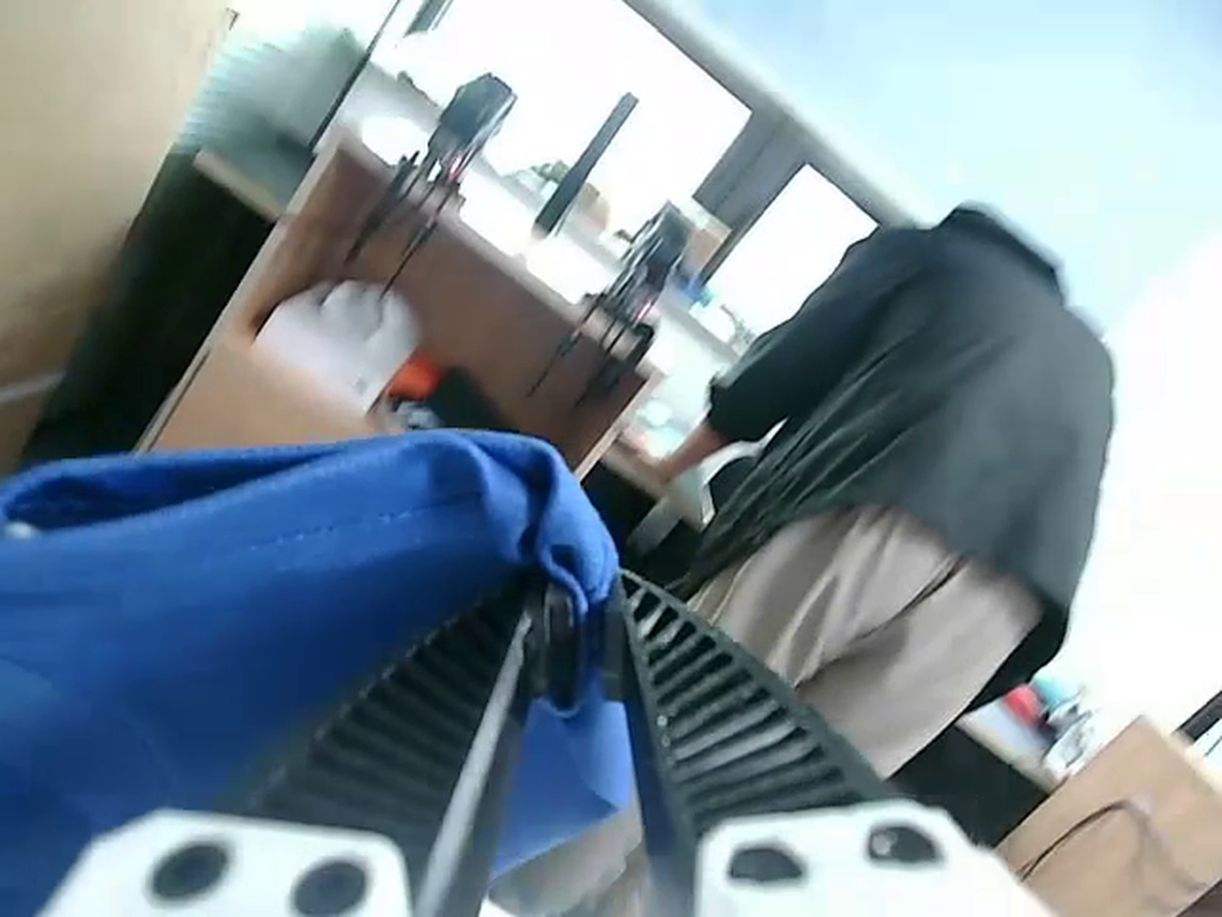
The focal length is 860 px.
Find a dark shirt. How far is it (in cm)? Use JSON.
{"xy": [936, 383], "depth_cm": 118.7}
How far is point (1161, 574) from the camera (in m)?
2.333
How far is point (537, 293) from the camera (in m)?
1.510
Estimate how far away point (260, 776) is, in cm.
8.8
